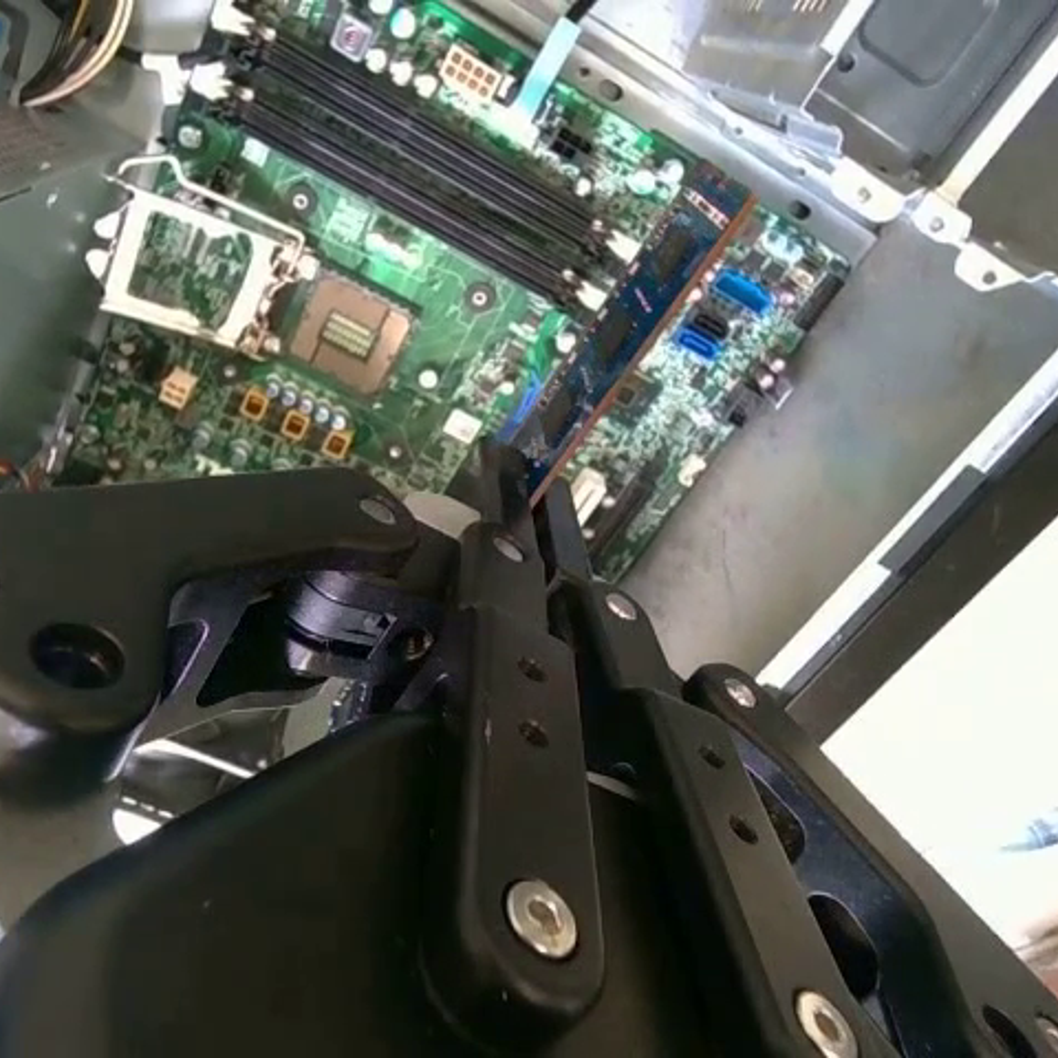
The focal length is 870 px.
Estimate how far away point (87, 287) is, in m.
0.33
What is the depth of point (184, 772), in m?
0.28
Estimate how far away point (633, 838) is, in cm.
8.4
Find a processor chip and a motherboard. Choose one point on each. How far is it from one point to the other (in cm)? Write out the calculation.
Processor chip: at (353, 331), depth ≈ 34.5 cm
Motherboard: at (369, 276), depth ≈ 33.4 cm
Offset across the image ≈ 2.0 cm
Depth offset = 34.5 - 33.4 = 1.1 cm
Distance = sqrt(offset across the image^2 + depth offset^2) = sqrt(2.0^2 + 1.1^2) = 2.3 cm
